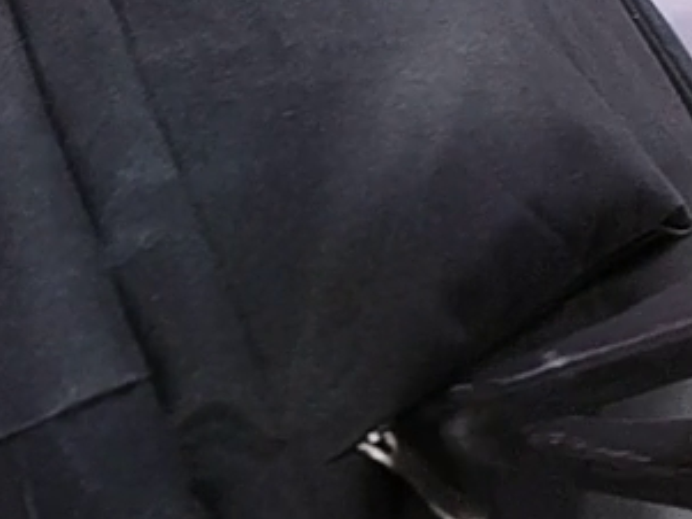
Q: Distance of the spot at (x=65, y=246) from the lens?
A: The range from the camera to the spot at (x=65, y=246) is 4.0 inches.
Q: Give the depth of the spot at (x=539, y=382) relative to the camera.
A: In camera coordinates, the spot at (x=539, y=382) has a depth of 4.8 inches.
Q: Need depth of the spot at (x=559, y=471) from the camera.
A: The photo places the spot at (x=559, y=471) at a depth of 5.4 inches.
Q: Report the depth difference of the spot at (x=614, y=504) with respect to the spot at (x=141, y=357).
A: From the camera, the spot at (x=614, y=504) is more distant than the spot at (x=141, y=357) by 2.3 inches.
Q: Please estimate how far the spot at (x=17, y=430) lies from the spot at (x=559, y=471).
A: The Euclidean distance from the spot at (x=17, y=430) to the spot at (x=559, y=471) measures 3.7 inches.
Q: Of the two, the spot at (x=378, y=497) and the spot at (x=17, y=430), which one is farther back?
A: Comparing how far the spot at (x=378, y=497) and the spot at (x=17, y=430) are from the camera, the farther is the spot at (x=378, y=497).
